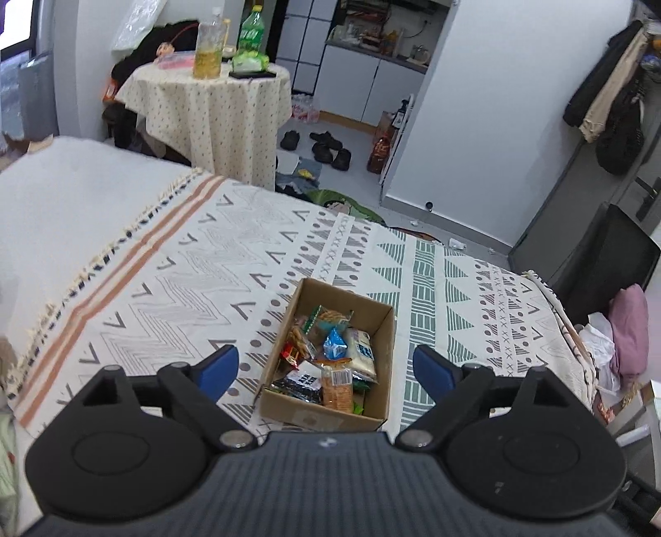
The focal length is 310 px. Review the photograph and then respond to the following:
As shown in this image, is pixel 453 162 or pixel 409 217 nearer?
pixel 453 162

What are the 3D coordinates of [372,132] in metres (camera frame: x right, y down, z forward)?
(0.413, -1.290, 2.554)

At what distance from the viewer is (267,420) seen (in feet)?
1.293

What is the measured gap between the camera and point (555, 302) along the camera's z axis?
71.3cm

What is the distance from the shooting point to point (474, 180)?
1.522 meters

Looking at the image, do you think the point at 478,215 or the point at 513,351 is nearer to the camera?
the point at 513,351

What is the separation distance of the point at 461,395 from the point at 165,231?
0.676m

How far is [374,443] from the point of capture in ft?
0.192

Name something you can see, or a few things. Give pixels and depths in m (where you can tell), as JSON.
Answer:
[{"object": "patterned bedspread", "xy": [174, 281], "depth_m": 0.523}, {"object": "round table", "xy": [215, 111], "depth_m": 0.762}, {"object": "open cardboard box", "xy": [374, 407], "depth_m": 0.380}, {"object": "dark chair", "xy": [607, 264]}, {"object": "pink cushion", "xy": [628, 326]}]

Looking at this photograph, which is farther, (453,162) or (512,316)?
(453,162)

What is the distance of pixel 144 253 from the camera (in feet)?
1.804

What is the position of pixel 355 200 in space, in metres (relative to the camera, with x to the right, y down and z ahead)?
(0.171, -0.434, 1.744)

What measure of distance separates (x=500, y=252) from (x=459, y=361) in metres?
1.522

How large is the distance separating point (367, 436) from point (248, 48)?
112.6 cm

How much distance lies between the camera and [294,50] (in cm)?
257.5

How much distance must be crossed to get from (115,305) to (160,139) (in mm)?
573

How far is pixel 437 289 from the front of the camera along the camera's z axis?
2.216 feet

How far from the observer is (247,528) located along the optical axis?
0.116ft
